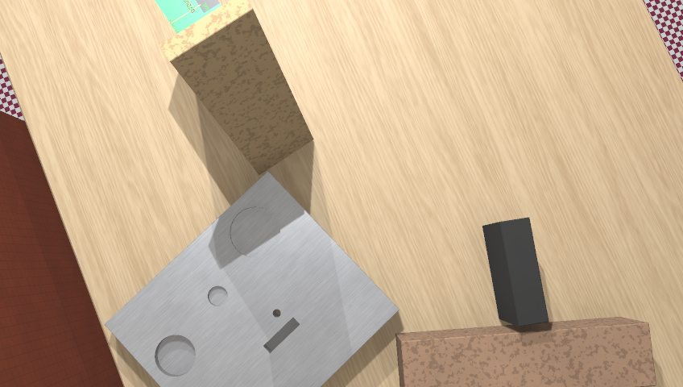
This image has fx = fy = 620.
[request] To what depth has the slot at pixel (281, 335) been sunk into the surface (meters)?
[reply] 0.015
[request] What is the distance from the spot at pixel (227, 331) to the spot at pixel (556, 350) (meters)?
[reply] 0.311
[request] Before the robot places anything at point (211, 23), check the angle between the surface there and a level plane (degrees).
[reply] 14
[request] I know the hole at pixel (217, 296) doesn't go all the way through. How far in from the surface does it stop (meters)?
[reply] 0.004
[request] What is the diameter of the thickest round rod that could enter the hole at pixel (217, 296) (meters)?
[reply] 0.020
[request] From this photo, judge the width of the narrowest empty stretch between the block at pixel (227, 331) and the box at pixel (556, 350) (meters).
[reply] 0.018
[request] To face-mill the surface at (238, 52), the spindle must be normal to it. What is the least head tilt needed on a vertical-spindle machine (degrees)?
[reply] 76
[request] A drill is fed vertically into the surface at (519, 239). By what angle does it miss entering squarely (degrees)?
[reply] 0
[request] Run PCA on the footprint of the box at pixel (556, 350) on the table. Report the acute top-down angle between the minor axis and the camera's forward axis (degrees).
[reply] 4
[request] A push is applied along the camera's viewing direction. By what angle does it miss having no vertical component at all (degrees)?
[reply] 84
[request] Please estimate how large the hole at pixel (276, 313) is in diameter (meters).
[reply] 0.008
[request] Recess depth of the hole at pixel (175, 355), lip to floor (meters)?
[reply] 0.009
